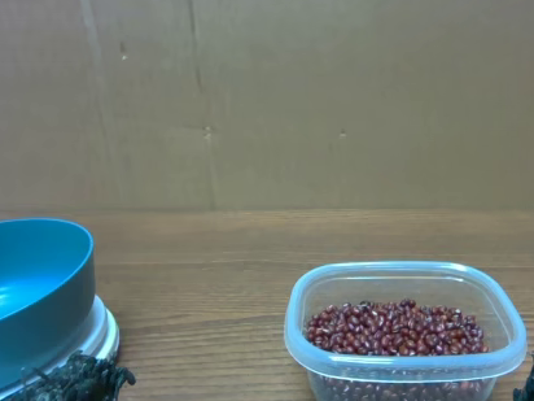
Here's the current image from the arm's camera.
**Question:** Tool tip moves 19 inches along its heading. Still short of the bowl at 3,273 afterwards?
**Answer:** No.

**Question:** Estimate how far the bowl at 3,273 sits to the left or right of the gripper tips.
**Answer:** Left by 11.1 inches.

